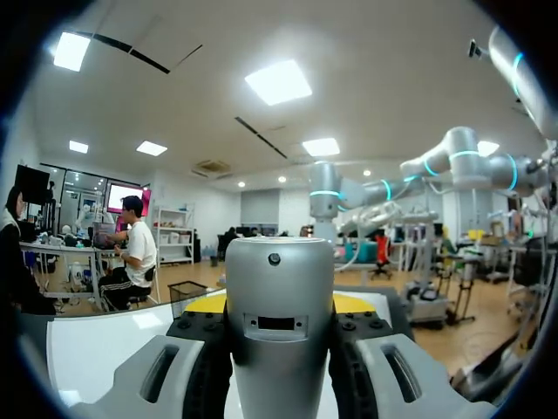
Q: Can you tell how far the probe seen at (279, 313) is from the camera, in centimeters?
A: Looks like 6.8 centimeters.
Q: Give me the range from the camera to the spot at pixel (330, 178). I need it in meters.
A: It's about 0.587 meters away.
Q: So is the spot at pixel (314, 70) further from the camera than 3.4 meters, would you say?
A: no
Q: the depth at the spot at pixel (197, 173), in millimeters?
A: Roughly 4796 millimeters.
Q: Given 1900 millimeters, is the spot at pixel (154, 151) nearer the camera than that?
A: no
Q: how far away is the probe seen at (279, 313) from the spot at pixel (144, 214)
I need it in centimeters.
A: Somewhere around 253.8 centimeters.
